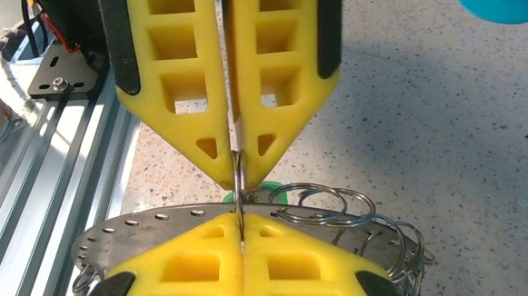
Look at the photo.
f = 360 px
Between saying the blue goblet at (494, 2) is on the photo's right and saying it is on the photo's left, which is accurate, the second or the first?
the first
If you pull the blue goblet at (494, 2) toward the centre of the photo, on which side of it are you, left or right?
left
